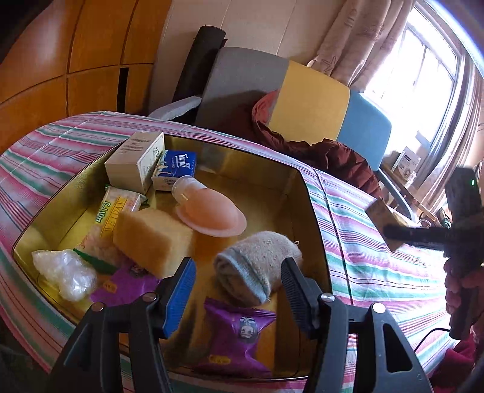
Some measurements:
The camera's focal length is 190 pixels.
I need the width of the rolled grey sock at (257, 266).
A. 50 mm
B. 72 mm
B.

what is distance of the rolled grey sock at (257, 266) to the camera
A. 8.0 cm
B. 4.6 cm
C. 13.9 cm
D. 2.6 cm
C.

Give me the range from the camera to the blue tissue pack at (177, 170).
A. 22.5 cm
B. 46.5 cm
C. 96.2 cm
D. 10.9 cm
A.

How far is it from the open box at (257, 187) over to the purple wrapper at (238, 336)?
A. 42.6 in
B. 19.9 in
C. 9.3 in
C.

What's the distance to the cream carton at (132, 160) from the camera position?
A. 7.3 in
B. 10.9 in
A.

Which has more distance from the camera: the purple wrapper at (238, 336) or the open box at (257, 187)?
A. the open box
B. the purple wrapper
A.

